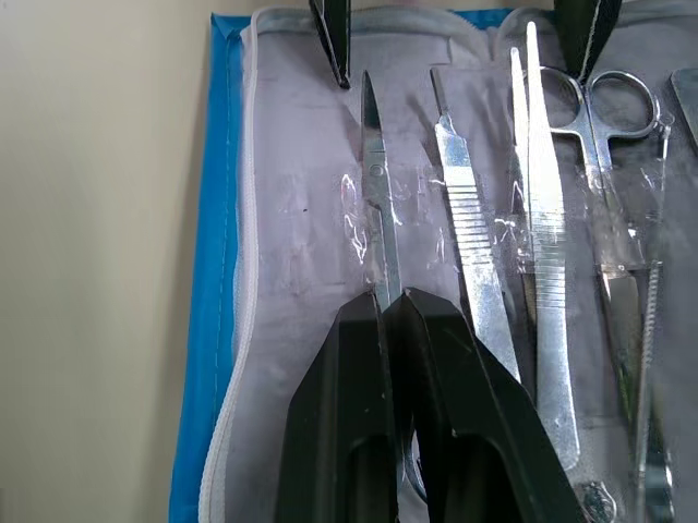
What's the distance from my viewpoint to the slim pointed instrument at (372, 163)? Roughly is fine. 0.12m
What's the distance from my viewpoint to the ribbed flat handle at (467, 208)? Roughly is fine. 0.11m
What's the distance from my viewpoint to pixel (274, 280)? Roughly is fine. 0.11m
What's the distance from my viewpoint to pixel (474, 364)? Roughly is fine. 0.07m
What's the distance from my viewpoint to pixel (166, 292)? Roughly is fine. 0.12m
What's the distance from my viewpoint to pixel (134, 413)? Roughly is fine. 0.11m
